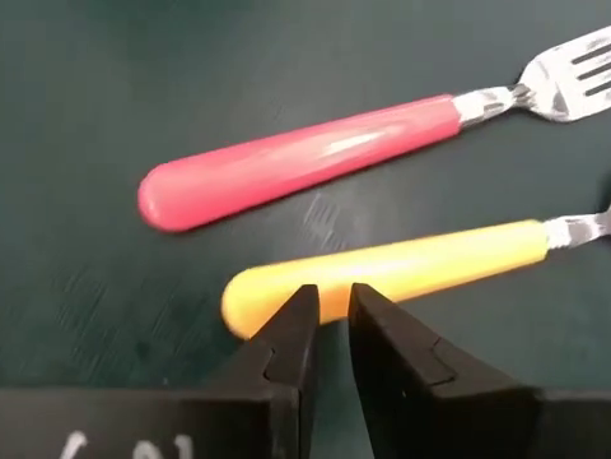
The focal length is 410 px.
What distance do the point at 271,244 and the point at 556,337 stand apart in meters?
0.10

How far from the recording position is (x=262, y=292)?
0.343ft

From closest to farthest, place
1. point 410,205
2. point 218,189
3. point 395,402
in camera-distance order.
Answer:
point 395,402 < point 218,189 < point 410,205

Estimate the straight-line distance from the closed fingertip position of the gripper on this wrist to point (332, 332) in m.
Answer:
0.01

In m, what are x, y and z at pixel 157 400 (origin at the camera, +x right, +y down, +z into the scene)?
(-0.012, 0.014, 0.033)

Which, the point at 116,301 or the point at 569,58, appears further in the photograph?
the point at 569,58

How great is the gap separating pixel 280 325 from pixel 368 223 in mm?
60

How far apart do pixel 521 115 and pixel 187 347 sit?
0.14 m

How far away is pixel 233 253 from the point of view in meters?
0.12

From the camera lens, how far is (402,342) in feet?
0.23

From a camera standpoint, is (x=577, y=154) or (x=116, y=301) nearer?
(x=116, y=301)

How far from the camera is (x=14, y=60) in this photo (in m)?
0.12

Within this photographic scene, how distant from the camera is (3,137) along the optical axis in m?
0.11

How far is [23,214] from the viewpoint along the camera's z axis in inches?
4.41

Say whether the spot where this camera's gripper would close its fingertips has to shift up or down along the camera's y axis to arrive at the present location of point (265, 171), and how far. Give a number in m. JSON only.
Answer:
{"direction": "up", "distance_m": 0.035}

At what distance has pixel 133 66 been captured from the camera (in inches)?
4.89

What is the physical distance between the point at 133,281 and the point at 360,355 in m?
0.07

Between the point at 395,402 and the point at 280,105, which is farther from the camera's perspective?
the point at 280,105

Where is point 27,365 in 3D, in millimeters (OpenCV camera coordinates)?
(-74, 36, 106)

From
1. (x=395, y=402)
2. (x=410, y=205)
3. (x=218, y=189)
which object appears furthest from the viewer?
(x=410, y=205)

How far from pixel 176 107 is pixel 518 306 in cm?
12.5

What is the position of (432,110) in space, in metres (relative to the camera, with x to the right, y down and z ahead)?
(0.039, -0.037, 0.128)

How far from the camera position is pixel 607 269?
5.53 inches

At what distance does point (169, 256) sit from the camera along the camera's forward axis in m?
0.12

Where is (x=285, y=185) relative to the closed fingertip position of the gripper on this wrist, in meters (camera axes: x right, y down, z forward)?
(-0.013, -0.032, 0.007)

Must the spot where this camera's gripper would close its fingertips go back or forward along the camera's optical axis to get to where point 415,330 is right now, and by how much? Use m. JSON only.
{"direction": "back", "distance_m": 0.033}

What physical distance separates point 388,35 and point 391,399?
0.12 meters
